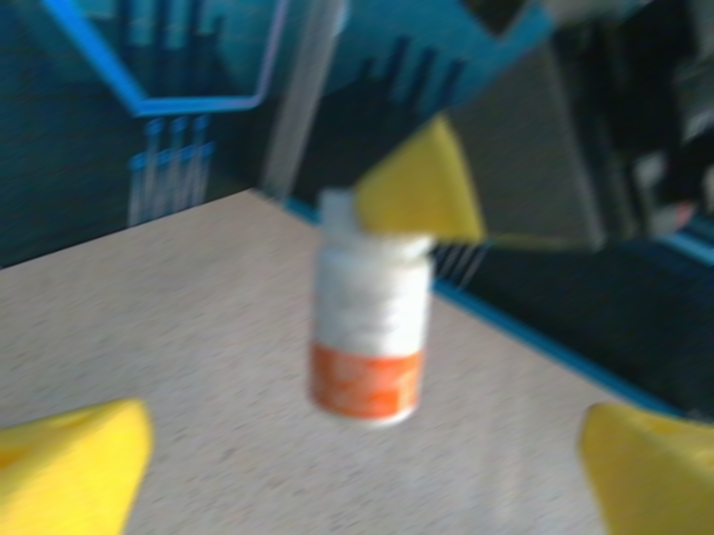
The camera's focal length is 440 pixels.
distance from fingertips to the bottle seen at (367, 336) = 5.3 centimeters
